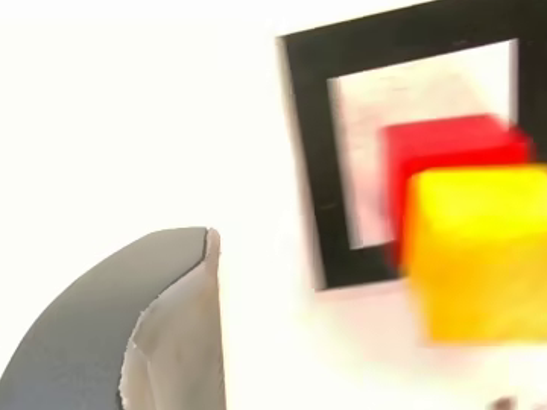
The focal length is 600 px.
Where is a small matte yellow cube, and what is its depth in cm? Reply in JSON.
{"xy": [496, 239], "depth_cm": 15.3}
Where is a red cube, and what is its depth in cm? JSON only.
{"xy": [479, 140], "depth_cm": 19.0}
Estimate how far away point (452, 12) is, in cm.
20.0
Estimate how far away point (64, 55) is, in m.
0.223
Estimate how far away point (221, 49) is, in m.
0.215
